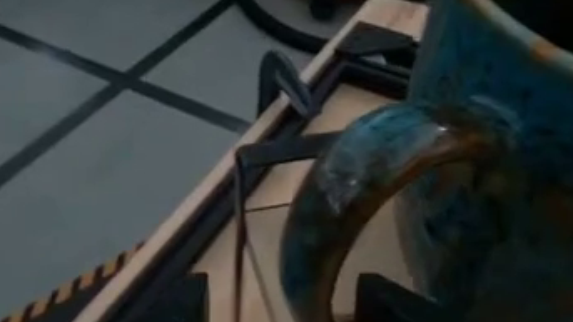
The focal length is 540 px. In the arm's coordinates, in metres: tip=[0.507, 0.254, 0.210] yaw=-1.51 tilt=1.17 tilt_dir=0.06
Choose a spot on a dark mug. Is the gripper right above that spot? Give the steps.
Dark mug: at (570, 152)
Spot straight below the gripper: (292, 303)
Offset right in the picture ≈ 0.041 m
Offset up in the picture ≈ 0.001 m
Picture right, in the arm's axes = (cos(yaw), sin(yaw)) = (cos(-1.51), sin(-1.51)) = (0.061, -0.998)
Picture up, in the arm's axes = (-sin(yaw), cos(yaw)) = (0.998, 0.061)
Move = offset right * picture right + offset up * picture up = 0.041 * (0.061, -0.998) + 0.001 * (0.998, 0.061) = (0.003, -0.041) m
Goal = tip + move = (0.507, 0.254) + (0.003, -0.041) = (0.510, 0.213) m
Length of the move = sqrt(0.003^2 + (-0.041)^2) = 0.041 m
Lined up (within 0.02 m)? 0.041 >= 0.02, so no
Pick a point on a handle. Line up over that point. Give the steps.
Handle: at (408, 137)
Spot straight below the gripper: (292, 303)
Offset right in the picture ≈ 0.017 m
Offset up in the picture ≈ 0.006 m
Picture right, in the arm's axes = (cos(yaw), sin(yaw)) = (cos(-1.51), sin(-1.51)) = (0.061, -0.998)
Picture up, in the arm's axes = (-sin(yaw), cos(yaw)) = (0.998, 0.061)
Move = offset right * picture right + offset up * picture up = 0.017 * (0.061, -0.998) + 0.006 * (0.998, 0.061) = (0.007, -0.017) m
Goal = tip + move = (0.507, 0.254) + (0.007, -0.017) = (0.514, 0.237) m
Length of the move = sqrt(0.007^2 + (-0.017)^2) = 0.018 m
Lined up before the move (within 0.02 m)? 0.018 < 0.02, so yes
